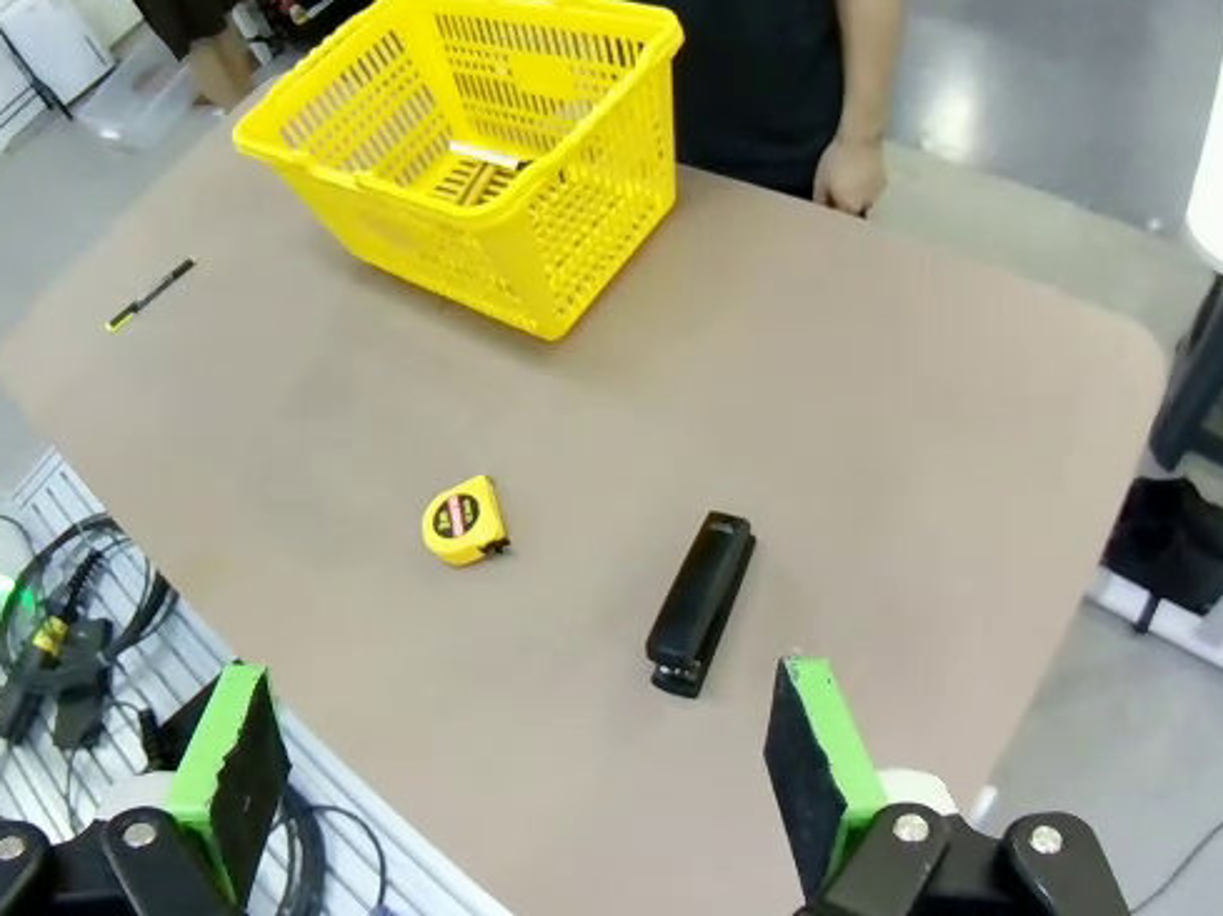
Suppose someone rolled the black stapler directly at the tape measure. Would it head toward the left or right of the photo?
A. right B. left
B

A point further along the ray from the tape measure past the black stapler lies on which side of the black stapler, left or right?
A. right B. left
A

